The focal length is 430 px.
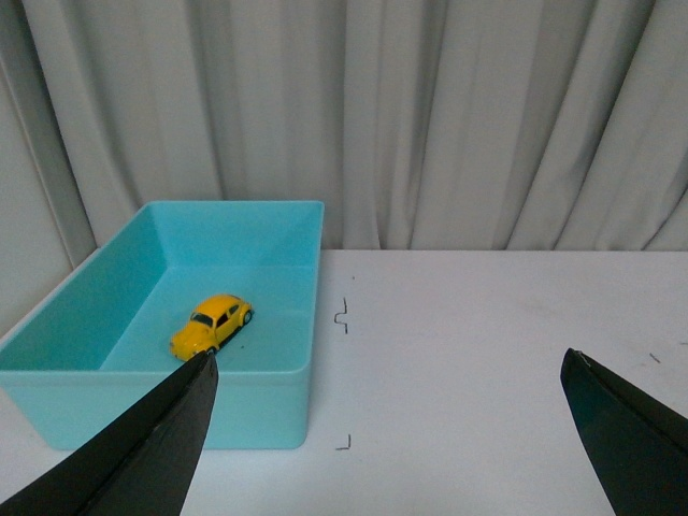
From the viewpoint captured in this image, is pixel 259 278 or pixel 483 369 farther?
pixel 259 278

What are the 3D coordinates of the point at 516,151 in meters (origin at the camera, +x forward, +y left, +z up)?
(0.525, -0.212, 0.139)

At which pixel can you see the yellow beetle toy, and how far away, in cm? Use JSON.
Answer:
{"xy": [212, 326], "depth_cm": 43.0}

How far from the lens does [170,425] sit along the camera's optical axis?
78mm

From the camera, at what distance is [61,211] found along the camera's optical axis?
552 millimetres

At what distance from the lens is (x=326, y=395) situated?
42.0cm

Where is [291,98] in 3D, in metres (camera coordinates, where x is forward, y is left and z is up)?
(0.487, 0.059, 0.189)

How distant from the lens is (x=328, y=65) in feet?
1.553

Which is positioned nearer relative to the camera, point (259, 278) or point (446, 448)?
point (446, 448)

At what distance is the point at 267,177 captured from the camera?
0.538 metres

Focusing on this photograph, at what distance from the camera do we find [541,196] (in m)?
0.564

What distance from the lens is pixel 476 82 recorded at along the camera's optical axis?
472 mm

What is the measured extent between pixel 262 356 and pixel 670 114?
53.7cm

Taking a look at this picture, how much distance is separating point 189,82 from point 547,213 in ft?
1.569

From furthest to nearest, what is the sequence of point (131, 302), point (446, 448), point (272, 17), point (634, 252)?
point (634, 252)
point (131, 302)
point (272, 17)
point (446, 448)

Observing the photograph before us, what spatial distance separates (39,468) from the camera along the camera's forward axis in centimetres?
35.0

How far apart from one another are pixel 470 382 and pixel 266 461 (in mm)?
215

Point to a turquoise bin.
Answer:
[306,270]

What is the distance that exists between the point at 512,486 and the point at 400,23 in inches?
17.78
